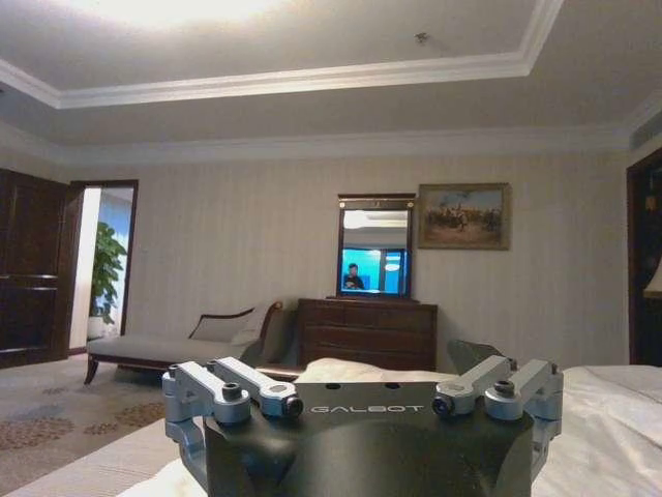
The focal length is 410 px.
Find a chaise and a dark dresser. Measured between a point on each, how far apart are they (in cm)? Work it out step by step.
Chaise: pixel (150, 351), depth: about 347.6 cm
Dark dresser: pixel (385, 333), depth: about 325.8 cm
Gap across the image: about 198.8 cm
Depth gap = 347.6 - 325.8 = 21.8 cm
Straight-line distance = sqrt(gap across the image^2 + depth gap^2) = sqrt(198.8^2 + 21.8^2) = 200.0 cm
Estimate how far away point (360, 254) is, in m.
3.82
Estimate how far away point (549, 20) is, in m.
2.23
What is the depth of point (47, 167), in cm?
445.7
